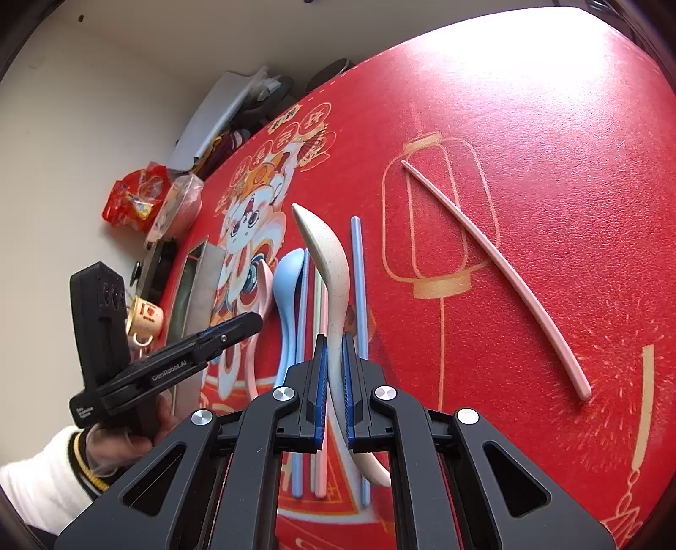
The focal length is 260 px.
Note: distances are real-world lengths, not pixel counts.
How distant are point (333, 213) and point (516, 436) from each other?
0.769 ft

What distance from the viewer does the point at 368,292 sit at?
19.2 cm

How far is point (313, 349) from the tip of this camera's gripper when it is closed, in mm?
74

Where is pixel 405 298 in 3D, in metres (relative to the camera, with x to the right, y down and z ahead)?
(0.048, 0.012, 0.171)

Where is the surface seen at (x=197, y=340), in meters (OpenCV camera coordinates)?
(-0.093, 0.040, 0.158)

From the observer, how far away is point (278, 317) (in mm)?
250

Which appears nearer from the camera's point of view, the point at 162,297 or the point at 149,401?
the point at 149,401

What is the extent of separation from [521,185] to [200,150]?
94.3 centimetres

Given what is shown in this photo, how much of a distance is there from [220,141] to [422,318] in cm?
95.4

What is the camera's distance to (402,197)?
0.202 m

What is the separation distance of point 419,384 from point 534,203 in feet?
0.455

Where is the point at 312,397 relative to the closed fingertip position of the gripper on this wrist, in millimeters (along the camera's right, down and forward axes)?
(-8, 1, -51)

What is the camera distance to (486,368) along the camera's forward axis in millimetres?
121

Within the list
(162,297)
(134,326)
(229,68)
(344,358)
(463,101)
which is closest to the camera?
(344,358)

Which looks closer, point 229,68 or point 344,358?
point 344,358

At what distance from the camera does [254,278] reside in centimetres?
30.3

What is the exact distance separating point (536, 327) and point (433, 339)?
64 mm

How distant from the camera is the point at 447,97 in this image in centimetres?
20.4

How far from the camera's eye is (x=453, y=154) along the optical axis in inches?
7.11

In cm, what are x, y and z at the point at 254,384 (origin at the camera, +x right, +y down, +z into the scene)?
(-7.8, 10.2, 23.6)

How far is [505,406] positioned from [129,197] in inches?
39.89

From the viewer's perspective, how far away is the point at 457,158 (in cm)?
17.7

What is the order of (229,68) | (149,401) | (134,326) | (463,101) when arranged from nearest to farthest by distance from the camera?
1. (149,401)
2. (463,101)
3. (134,326)
4. (229,68)

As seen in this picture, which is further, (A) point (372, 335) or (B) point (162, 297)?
(B) point (162, 297)

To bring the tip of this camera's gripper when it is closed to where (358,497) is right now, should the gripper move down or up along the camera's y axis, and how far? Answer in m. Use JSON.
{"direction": "down", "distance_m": 0.111}

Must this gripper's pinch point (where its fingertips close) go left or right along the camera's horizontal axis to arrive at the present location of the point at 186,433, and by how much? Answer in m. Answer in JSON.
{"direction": "left", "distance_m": 0.041}

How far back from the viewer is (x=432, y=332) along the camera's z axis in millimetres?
150
